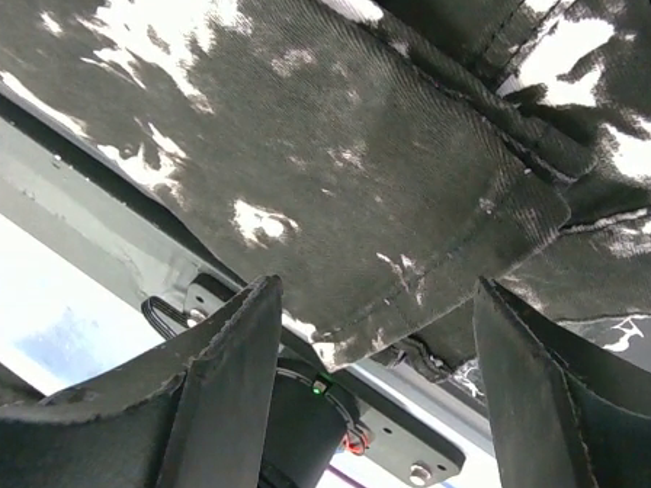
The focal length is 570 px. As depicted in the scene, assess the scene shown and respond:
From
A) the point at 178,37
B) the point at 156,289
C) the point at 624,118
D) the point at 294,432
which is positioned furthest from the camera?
the point at 156,289

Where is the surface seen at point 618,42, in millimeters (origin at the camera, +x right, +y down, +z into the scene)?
(66, -45, 119)

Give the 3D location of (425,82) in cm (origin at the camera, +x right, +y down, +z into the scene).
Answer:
(2.4, -4.0, 13.6)

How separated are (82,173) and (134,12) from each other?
21.1 centimetres

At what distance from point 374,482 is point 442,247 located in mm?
316

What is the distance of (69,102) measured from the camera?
9.09 inches

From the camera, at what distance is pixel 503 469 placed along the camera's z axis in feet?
0.379

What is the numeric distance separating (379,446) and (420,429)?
0.042m

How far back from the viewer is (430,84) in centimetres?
13.6

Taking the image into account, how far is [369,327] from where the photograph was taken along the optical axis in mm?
220

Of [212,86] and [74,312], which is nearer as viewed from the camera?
[212,86]

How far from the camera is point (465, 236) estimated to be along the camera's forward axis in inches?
6.47

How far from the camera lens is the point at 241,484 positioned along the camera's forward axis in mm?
112

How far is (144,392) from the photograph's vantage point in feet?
0.262

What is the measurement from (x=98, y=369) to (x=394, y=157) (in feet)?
1.748

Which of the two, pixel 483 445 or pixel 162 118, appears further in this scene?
pixel 483 445

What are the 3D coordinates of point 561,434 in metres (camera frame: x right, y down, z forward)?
(0.032, 0.026, 0.076)

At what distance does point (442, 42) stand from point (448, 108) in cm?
1.9

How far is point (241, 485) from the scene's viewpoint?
0.368 feet

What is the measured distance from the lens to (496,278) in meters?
0.163

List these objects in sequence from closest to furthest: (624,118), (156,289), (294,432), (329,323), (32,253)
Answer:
(624,118) < (329,323) < (294,432) < (156,289) < (32,253)

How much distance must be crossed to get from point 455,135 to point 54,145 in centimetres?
28.8

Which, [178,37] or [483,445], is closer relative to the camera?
[178,37]
